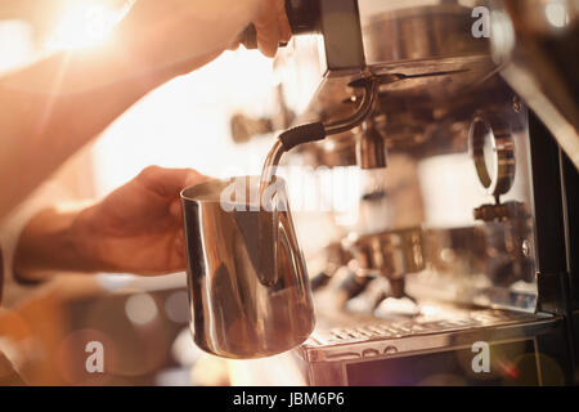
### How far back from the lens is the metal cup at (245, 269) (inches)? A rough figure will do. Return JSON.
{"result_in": 20}

